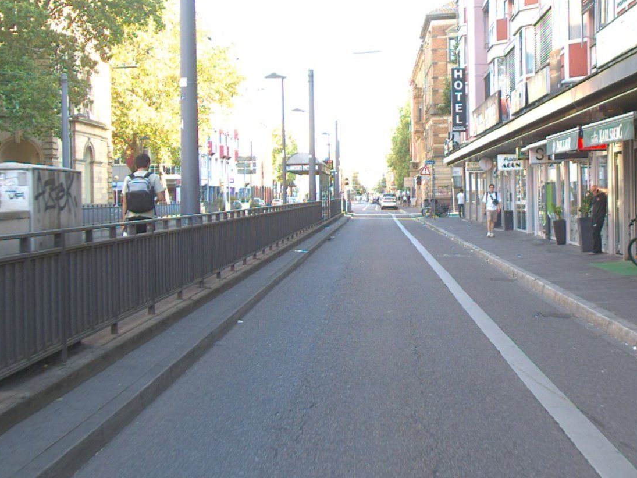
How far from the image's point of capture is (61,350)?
738cm

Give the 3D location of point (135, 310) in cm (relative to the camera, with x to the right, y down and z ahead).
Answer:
(-175, 64, 921)

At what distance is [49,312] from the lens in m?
6.85

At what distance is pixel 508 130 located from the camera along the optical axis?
30256mm

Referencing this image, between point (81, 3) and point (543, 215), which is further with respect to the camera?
point (81, 3)

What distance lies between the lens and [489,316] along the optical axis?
11.9 m

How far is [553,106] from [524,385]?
49.8ft

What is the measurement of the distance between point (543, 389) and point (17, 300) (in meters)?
3.98

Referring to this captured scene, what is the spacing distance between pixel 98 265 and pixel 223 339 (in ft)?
7.80

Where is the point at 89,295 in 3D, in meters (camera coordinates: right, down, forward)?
(-1.87, 0.44, 7.92)

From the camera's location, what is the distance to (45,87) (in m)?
41.4

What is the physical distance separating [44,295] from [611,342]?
19.4ft

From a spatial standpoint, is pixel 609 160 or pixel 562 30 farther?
pixel 562 30

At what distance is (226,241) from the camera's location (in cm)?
1473

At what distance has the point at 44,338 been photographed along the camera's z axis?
6.82m

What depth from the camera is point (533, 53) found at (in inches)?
1169

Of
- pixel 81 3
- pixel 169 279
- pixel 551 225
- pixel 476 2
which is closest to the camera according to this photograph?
pixel 169 279

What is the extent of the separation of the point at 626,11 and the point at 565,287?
180 inches

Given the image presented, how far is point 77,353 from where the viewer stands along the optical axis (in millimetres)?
7341

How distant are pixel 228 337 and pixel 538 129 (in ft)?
67.3

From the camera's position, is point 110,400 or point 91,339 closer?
point 110,400

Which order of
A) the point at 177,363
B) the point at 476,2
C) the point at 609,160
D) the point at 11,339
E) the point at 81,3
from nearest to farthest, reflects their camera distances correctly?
1. the point at 11,339
2. the point at 177,363
3. the point at 609,160
4. the point at 476,2
5. the point at 81,3

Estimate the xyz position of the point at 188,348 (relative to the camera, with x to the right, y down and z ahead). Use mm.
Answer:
(-1179, 943, 8715)
